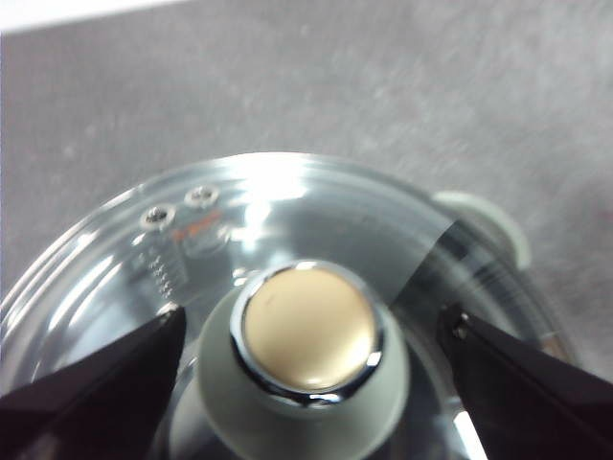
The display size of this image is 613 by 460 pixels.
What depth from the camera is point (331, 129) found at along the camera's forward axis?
1.508 ft

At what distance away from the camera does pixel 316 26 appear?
572 mm

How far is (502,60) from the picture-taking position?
56.6 cm

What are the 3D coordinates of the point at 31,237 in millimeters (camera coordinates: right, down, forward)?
(-228, 5, 353)

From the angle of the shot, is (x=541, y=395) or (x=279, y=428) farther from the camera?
(x=279, y=428)

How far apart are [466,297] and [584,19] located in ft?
2.145

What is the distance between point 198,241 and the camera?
8.69 inches

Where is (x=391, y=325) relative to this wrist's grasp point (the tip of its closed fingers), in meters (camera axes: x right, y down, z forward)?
(0.027, 0.006, 0.021)

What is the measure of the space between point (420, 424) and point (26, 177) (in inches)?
14.87

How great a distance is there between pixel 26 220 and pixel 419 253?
0.323 metres

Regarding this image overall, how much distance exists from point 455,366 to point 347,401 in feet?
0.105

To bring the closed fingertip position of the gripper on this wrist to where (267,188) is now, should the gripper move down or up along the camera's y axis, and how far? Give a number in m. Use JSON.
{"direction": "up", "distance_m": 0.049}

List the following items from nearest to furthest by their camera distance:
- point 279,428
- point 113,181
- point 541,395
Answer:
point 541,395
point 279,428
point 113,181

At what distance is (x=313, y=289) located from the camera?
132 millimetres

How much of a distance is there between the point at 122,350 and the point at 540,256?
15.01 inches

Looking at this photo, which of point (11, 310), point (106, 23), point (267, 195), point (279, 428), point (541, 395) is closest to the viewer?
point (541, 395)

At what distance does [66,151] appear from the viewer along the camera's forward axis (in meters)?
0.408

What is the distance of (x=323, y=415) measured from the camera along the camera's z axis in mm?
126

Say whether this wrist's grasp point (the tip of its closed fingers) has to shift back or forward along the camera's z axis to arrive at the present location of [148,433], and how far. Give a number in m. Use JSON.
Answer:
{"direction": "back", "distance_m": 0.025}

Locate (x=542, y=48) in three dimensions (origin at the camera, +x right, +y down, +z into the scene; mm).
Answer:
(311, -249, 594)

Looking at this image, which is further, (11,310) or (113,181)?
(113,181)

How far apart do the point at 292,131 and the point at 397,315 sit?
266 millimetres

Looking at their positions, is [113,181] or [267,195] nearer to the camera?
[267,195]

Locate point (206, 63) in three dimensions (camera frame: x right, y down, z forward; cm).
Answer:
(-12.4, -19.3, 50.3)

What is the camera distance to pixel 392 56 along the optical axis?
21.63 inches

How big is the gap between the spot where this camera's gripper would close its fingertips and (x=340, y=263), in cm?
10.5

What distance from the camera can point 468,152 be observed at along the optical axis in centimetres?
45.9
